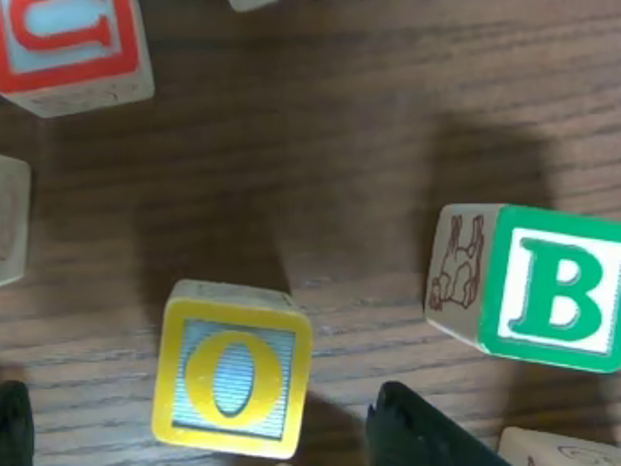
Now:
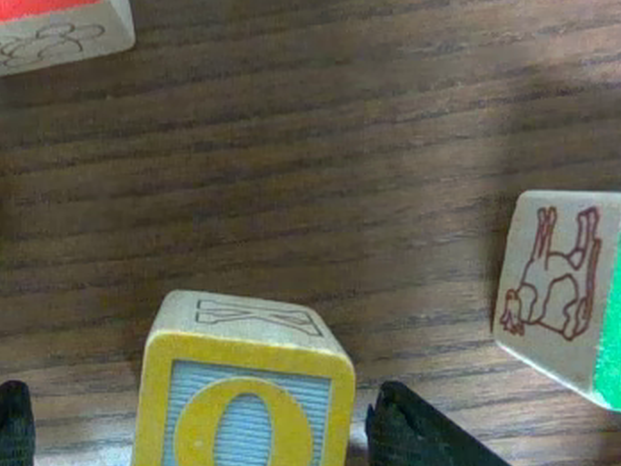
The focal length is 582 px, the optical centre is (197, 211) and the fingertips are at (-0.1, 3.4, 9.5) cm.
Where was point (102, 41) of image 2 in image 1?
[132, 94]
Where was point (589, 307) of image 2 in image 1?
[477, 284]
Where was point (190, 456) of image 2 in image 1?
[195, 387]
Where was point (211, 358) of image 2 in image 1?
[211, 318]
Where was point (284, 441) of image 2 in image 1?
[262, 377]
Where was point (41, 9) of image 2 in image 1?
[95, 76]
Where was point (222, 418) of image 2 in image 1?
[218, 361]
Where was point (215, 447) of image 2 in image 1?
[213, 381]
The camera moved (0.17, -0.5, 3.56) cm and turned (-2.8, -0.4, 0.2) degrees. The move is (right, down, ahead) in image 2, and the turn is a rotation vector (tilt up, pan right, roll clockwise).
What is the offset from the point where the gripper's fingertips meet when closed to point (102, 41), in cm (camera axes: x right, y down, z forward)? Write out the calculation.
Match in image 1: (132, 94)
Lens distortion: small
Corrected for the turn = (132, 94) rotated by (2.8, 0.4, -0.2) degrees = (135, 64)
Shift in x = 135 − 102 = 33 px
Pixels from centre = 135 − 197 = -62 px
Depth = (focal length × move right − pixels from centre × move ahead) ÷ shift = (582 × 0.17 − (-62) × 3.56) ÷ 33 = (98.94 − (-220.72)) ÷ 33 = 319.66 ÷ 33 = 9.7 cm
Right of the camera = (x − centre x) × depth ÷ focal length = (102 − 197) × 9.7 ÷ 582 = -1.6 cm
Down from the camera = (y − centre y) × depth ÷ focal length = (41 − 211) × 9.7 ÷ 582 = -2.8 cm
Offset = (right, down, depth) − fingertips = (-1.6, -2.8, 9.7) − (-0.1, 3.4, 9.5) = (-1.5, -6.2, 0.2) cm
Between the fingers? no
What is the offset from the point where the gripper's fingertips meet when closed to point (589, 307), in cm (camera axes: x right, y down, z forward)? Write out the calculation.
Match in image 1: (477, 284)
Lens distortion: small
Corrected for the turn = (477, 284) rotated by (2.8, 0.4, -0.2) degrees = (481, 254)
Shift in x = 481 − 589 = -108 px
Pixels from centre = 481 − 197 = 284 px
Depth = (focal length × move right − pixels from centre × move ahead) ÷ shift = (582 × 0.17 − 284 × 3.56) ÷ (-108) = (98.94 − 1011.04) ÷ (-108) = -912.1 ÷ (-108) = 8.4 cm
Right of the camera = (x − centre x) × depth ÷ focal length = (589 − 197) × 8.4 ÷ 582 = 5.7 cm
Down from the camera = (y − centre y) × depth ÷ focal length = (307 − 211) × 8.4 ÷ 582 = 1.4 cm
Offset = (right, down, depth) − fingertips = (5.7, 1.4, 8.4) − (-0.1, 3.4, 9.5) = (5.8, -2.0, -1.1) cm
Between the fingers? no
